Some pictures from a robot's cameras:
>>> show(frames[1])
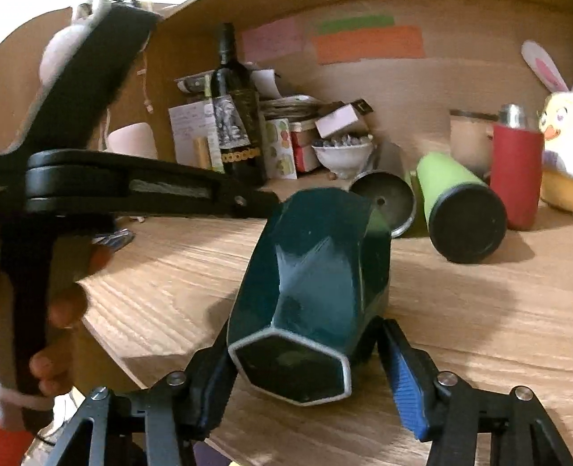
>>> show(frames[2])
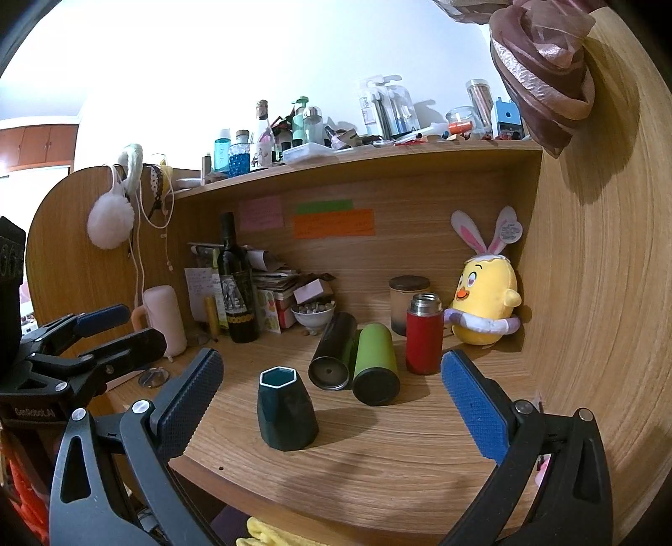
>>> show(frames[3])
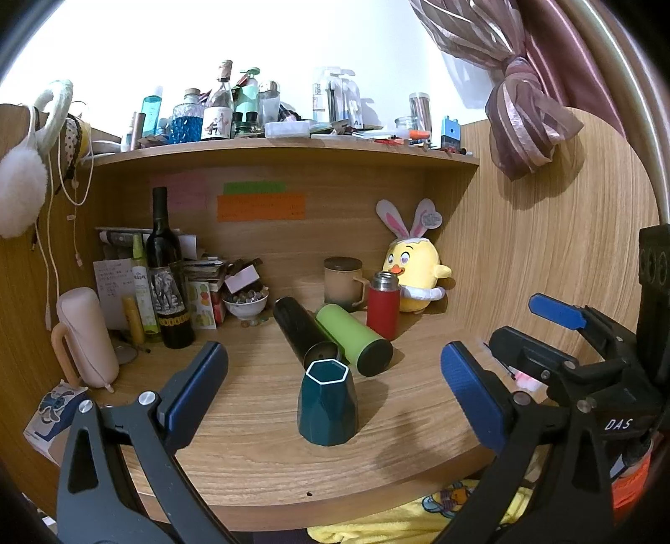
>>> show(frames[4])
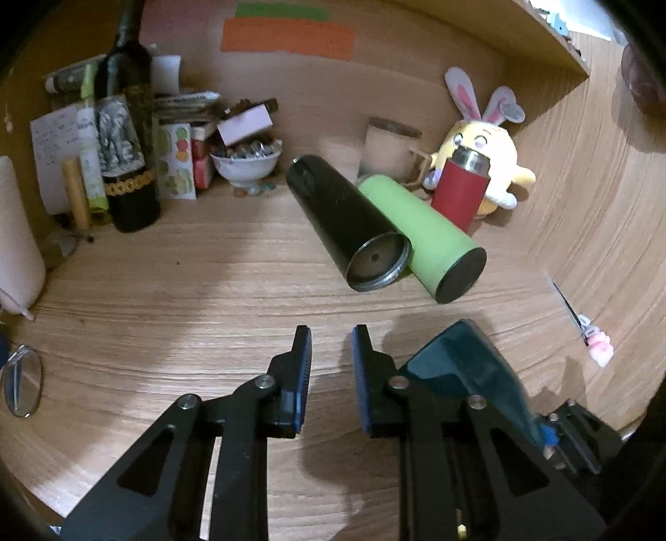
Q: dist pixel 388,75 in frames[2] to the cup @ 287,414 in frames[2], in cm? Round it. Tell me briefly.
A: It's about 68 cm.
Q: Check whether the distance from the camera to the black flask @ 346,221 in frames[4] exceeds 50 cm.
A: No
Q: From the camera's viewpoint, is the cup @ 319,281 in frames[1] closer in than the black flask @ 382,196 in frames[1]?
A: Yes
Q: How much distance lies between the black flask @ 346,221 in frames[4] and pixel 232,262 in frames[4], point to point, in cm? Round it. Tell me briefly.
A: The distance is about 11 cm.
